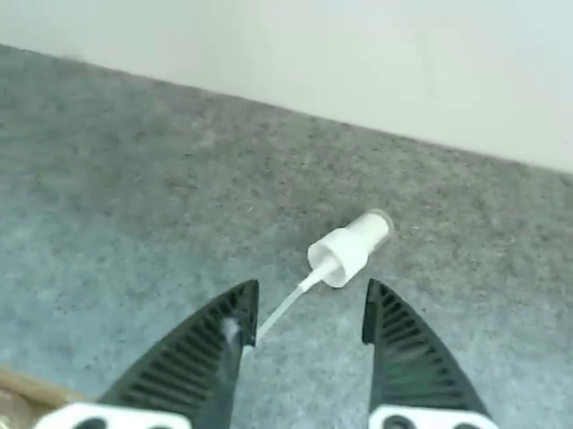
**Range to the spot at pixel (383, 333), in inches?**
~4.0 inches

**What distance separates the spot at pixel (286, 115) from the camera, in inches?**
~9.5 inches

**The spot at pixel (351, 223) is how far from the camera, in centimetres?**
~19.2 centimetres

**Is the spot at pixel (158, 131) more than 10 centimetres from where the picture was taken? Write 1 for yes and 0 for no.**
1

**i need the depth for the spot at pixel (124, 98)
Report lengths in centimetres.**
~23.5 centimetres

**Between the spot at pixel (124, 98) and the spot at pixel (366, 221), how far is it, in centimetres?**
~15.7 centimetres

